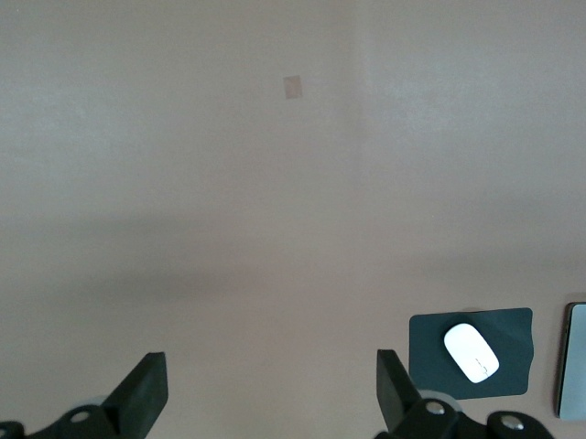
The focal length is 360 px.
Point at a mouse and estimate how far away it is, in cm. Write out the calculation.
Position in the image: (467, 347)
Opposite edges: (456, 363), (485, 341)
Apparent size = √((485 − 456)² + (363 − 341)²) = 36 px
Actual size ≈ 5.8 cm
Distance from the camera = focal length × actual size / apparent size = 360 × 5.8 / 36 = 58.0 cm
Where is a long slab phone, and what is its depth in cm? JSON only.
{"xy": [570, 404], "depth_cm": 60.1}
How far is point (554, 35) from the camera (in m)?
0.496
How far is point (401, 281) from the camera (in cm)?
55.6
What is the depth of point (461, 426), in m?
0.100
